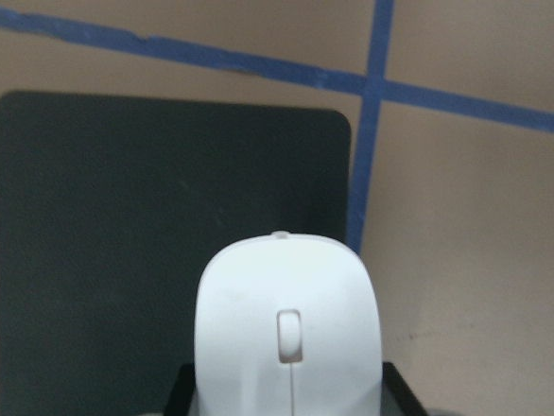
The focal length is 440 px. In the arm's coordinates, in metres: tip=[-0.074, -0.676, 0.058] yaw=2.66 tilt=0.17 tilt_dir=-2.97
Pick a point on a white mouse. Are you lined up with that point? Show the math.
White mouse: pixel (288, 351)
Where the gripper would land: (285, 385)
Offset right in the picture ≈ -0.004 m
Offset up in the picture ≈ 0.021 m
Picture right, in the arm's axes = (cos(yaw), sin(yaw)) = (cos(2.66), sin(2.66)) = (-0.886, 0.463)
Picture up, in the arm's axes = (-sin(yaw), cos(yaw)) = (-0.463, -0.886)
Move = offset right · picture right + offset up · picture up = -0.004 · (-0.886, 0.463) + 0.021 · (-0.463, -0.886) = (-0.006, -0.020) m
Goal = tip + move = (-0.074, -0.676) + (-0.006, -0.020) = (-0.080, -0.696) m
Length of the move = √((-0.006)² + (-0.020)²) = 0.021 m
Lined up (within 0.02 m)? 0.021 ≥ 0.02, so no
